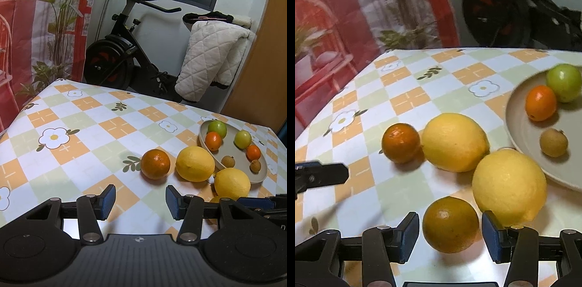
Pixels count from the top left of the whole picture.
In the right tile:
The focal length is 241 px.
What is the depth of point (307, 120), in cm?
80.3
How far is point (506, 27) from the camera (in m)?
1.081
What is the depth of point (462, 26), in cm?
130.5
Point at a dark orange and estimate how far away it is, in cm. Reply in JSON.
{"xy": [450, 224], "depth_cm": 13.3}
